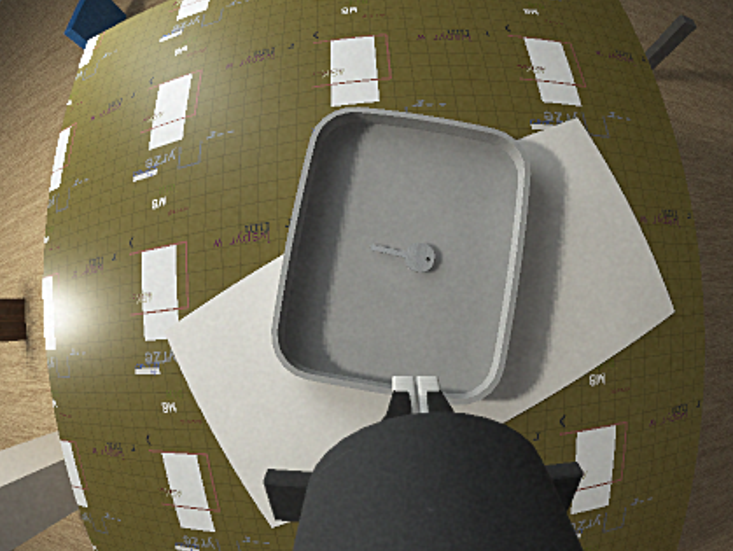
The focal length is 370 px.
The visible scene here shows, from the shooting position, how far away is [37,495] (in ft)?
2.41

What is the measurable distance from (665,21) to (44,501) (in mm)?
3618

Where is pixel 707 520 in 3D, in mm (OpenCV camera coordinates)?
(1719, 1149, 971)

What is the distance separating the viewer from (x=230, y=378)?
0.35m

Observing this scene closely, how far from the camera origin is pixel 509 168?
0.34m

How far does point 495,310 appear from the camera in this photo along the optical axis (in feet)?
1.08

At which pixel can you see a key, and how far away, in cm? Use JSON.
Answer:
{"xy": [411, 256], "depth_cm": 33.8}

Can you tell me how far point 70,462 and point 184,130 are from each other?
0.47m

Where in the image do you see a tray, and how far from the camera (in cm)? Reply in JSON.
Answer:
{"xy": [401, 207], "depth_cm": 34.8}

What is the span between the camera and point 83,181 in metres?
0.40

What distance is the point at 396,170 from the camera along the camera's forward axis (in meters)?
0.35

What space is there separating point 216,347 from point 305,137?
234 mm

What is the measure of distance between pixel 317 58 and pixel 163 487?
53.0cm

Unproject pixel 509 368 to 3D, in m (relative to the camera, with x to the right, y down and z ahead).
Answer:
(0.136, 0.086, 0.324)

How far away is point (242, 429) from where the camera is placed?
34.1 centimetres

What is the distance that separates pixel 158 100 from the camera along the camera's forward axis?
400 millimetres
